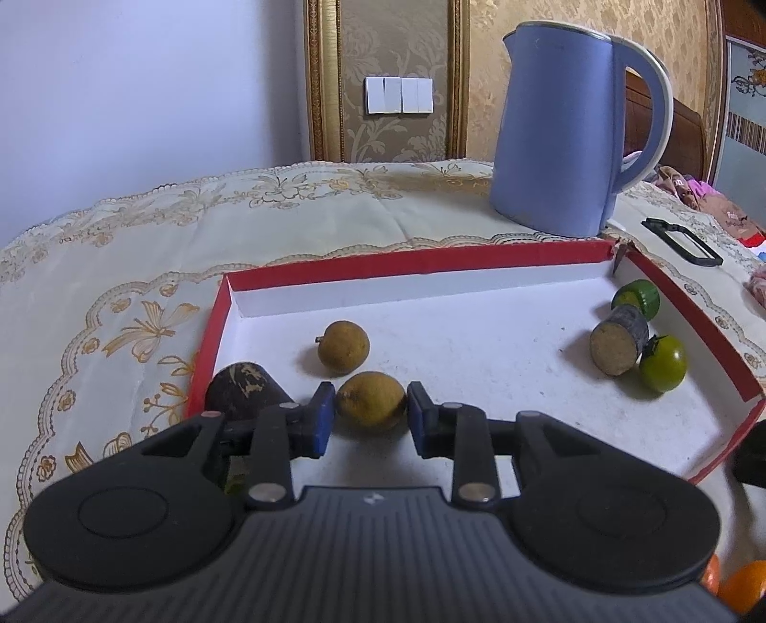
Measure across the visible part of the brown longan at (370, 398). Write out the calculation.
True span ~ 2.7 cm
Endpoints: (370, 371), (370, 432)
Span in the image = 432 - 371 = 61 px
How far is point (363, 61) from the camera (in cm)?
66.0
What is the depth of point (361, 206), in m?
0.380
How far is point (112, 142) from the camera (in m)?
0.600
